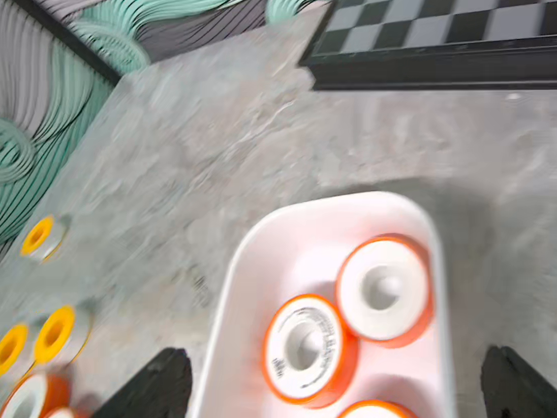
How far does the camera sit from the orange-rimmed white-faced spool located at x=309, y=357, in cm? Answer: Depth: 25.6cm.
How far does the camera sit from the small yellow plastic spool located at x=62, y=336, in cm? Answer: Depth: 38.5cm.
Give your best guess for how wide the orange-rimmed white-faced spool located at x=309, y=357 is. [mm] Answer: About 73mm.
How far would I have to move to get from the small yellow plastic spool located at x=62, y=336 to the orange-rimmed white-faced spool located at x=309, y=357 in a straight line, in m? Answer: About 0.318m, straight-line.
